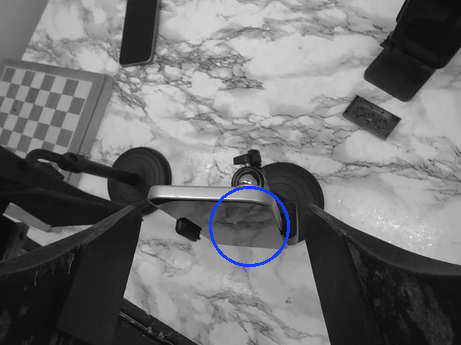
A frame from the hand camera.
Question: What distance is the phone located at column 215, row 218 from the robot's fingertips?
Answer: approx 0.081 meters

